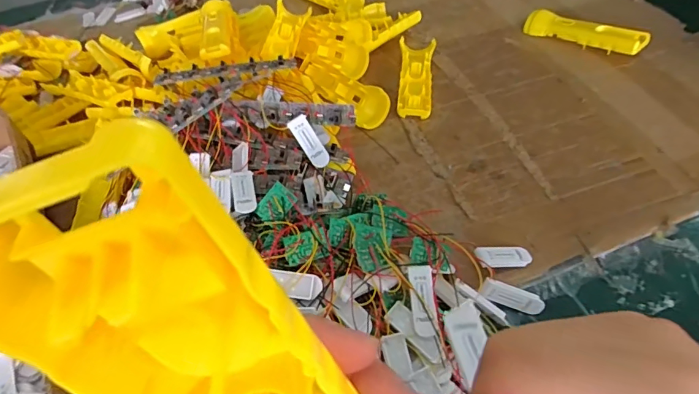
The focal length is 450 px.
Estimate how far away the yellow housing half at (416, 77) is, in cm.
61.6
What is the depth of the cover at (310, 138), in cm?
46.9
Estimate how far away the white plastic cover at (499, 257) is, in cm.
42.8
